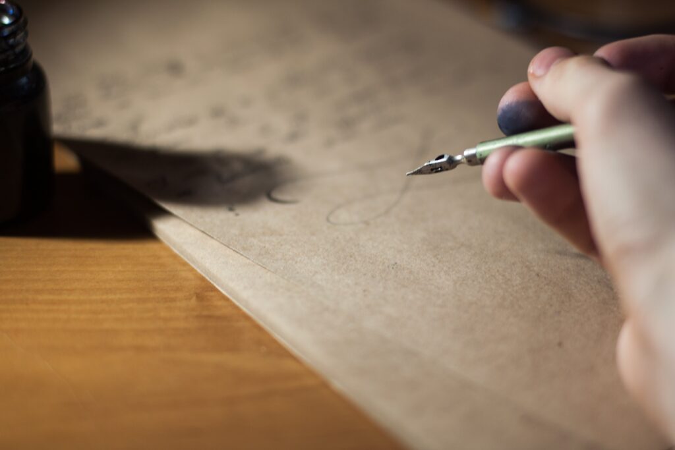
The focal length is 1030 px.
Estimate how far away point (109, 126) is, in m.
0.596
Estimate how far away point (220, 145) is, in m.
0.583
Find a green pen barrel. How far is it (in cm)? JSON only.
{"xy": [531, 140], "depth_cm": 43.9}
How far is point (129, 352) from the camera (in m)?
0.432
